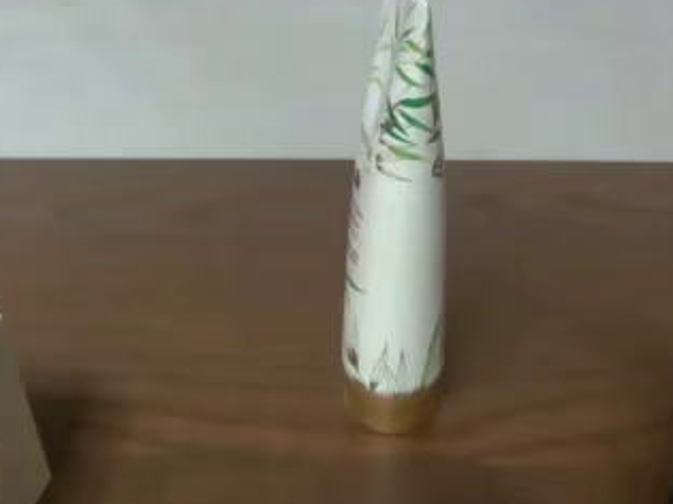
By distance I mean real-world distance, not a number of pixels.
### Point x=30, y=112 and point x=43, y=246: distance?
~7.1 inches

### For point x=30, y=112 and point x=43, y=246, which is farther from the camera?
Point x=30, y=112 is farther.

### From the camera, how far is point x=159, y=381?
Approximately 14.3 inches.

### How far apart are point x=295, y=144 and point x=481, y=201 in real space, point to point?
approx 6.8 inches

### Point x=302, y=227 nearer to the lens than point x=295, y=144?
yes

